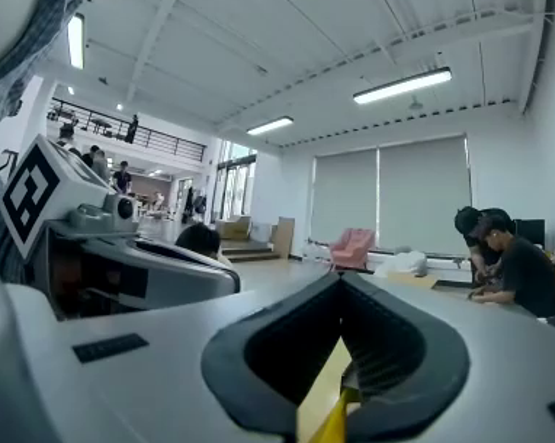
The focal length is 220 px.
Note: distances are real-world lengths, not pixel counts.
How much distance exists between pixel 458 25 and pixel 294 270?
178.16 inches

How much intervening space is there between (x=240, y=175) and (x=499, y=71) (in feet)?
18.968

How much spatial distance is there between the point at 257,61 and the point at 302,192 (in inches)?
126.33

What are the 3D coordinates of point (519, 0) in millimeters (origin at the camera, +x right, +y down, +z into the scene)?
(1848, -1727, 470)

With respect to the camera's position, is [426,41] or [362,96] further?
[362,96]

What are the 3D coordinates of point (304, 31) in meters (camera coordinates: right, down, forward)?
(0.157, -1.903, 1.723)

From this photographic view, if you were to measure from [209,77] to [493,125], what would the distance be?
4.456 meters

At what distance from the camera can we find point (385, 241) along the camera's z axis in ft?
12.372

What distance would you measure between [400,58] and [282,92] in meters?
1.856

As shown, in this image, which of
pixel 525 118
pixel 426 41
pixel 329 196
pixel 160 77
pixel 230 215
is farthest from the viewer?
pixel 230 215

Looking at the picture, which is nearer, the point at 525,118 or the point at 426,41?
the point at 426,41

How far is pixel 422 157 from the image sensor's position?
10.310ft

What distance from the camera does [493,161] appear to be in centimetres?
216.6

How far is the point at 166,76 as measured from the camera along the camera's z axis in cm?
292.3

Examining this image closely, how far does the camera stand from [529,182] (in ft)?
5.746

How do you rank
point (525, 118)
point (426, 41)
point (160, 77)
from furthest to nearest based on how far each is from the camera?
point (160, 77)
point (525, 118)
point (426, 41)

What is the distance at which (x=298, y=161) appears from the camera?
535.9cm

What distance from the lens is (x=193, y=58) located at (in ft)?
8.031

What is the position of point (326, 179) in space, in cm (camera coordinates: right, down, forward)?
(106.0, -92.2, 477.4)

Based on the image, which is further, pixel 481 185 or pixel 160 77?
pixel 160 77

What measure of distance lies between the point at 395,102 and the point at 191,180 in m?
6.058

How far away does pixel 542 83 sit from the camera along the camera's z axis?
93.7 cm

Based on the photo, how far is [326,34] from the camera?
1.699 metres
